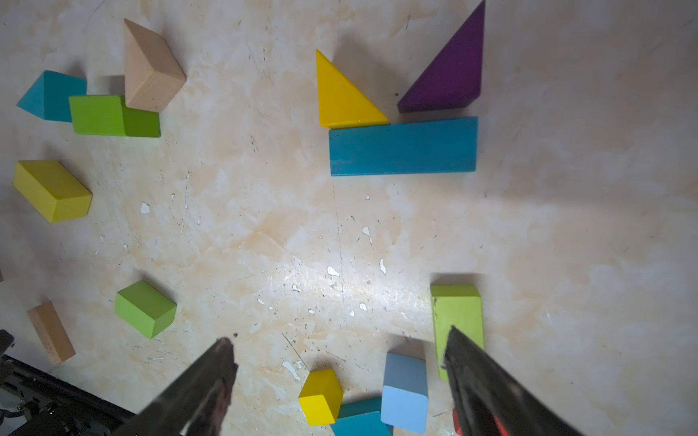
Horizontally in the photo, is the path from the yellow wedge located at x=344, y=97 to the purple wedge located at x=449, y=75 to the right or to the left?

Right

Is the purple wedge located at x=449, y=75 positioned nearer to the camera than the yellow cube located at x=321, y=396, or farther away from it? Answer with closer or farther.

Closer

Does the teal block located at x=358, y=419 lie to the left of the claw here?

No

